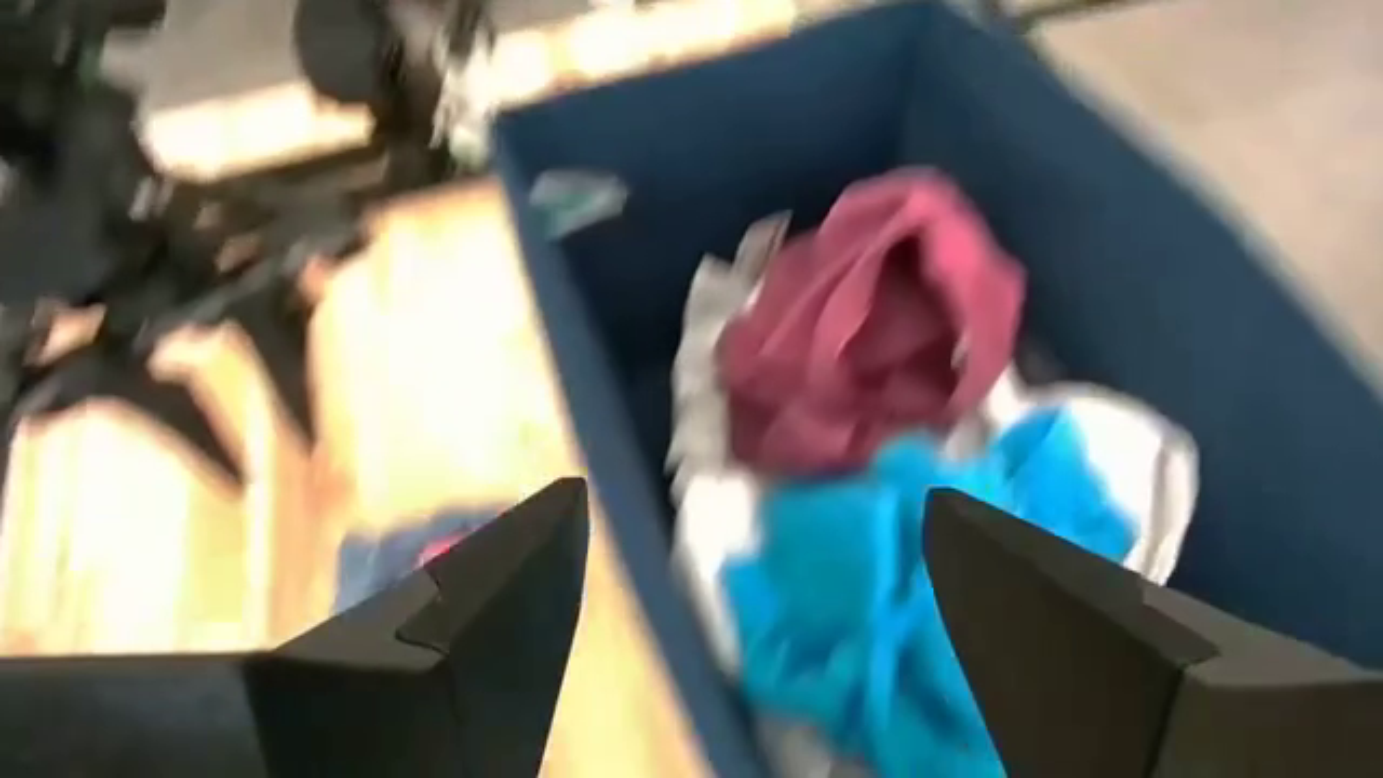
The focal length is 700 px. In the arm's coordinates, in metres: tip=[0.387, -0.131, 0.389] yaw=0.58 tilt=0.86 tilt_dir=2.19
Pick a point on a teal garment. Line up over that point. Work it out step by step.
Teal garment: pixel (852, 666)
Where the gripper would land: (748, 679)
Error right in the picture ≈ 0.040 m
Error up in the picture ≈ 0.000 m
Picture right, in the arm's axes = (cos(yaw), sin(yaw)) = (cos(0.58), sin(0.58)) = (0.836, 0.548)
Picture up, in the arm's axes = (-sin(yaw), cos(yaw)) = (-0.548, 0.836)
Move = error right × picture right + error up × picture up = 0.040 × (0.836, 0.548) + 0.000 × (-0.548, 0.836) = (0.033, 0.022) m
Target = tip + move = (0.387, -0.131) + (0.033, 0.022) = (0.420, -0.109) m
Distance to move = √(0.033² + 0.022²) = 0.040 m
Lined up to begin with (within 0.02 m)? 0.040 ≥ 0.02, so no
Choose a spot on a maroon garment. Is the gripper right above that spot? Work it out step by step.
Maroon garment: pixel (867, 349)
Where the gripper would land: (748, 679)
Error right in the picture ≈ 0.062 m
Error up in the picture ≈ 0.141 m
Picture right, in the arm's axes = (cos(yaw), sin(yaw)) = (cos(0.58), sin(0.58)) = (0.836, 0.548)
Picture up, in the arm's axes = (-sin(yaw), cos(yaw)) = (-0.548, 0.836)
Move = error right × picture right + error up × picture up = 0.062 × (0.836, 0.548) + 0.141 × (-0.548, 0.836) = (-0.025, 0.152) m
Target = tip + move = (0.387, -0.131) + (-0.025, 0.152) = (0.362, 0.021) m
Distance to move = √((-0.025)² + 0.152²) = 0.154 m
Lined up (within 0.02 m)? 0.154 ≥ 0.02, so no
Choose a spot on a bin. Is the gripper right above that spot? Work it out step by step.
Bin: pixel (737, 137)
Where the gripper would land: (748, 679)
Error right in the picture ≈ 0.005 m
Error up in the picture ≈ 0.284 m
Picture right, in the arm's axes = (cos(yaw), sin(yaw)) = (cos(0.58), sin(0.58)) = (0.836, 0.548)
Picture up, in the arm's axes = (-sin(yaw), cos(yaw)) = (-0.548, 0.836)
Move = error right × picture right + error up × picture up = 0.005 × (0.836, 0.548) + 0.284 × (-0.548, 0.836) = (-0.151, 0.240) m
Target = tip + move = (0.387, -0.131) + (-0.151, 0.240) = (0.236, 0.109) m
Distance to move = √((-0.151)² + 0.240²) = 0.284 m
Lined up (within 0.02 m)? 0.284 ≥ 0.02, so no
